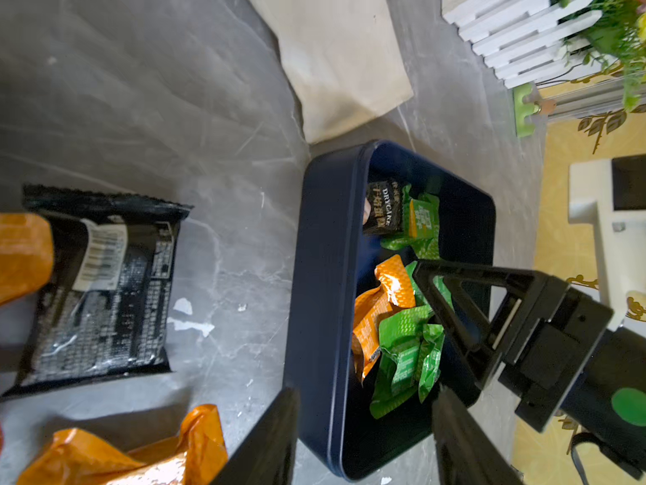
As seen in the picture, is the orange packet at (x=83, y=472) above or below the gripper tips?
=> The orange packet at (x=83, y=472) appears below the gripper tips in the picture.
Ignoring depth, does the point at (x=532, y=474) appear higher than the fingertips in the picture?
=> No.
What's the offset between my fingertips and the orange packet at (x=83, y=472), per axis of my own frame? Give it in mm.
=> About 114 millimeters to the left, 42 millimeters down and 2 millimeters forward.
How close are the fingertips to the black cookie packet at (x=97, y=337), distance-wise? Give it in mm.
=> 108 millimeters away.
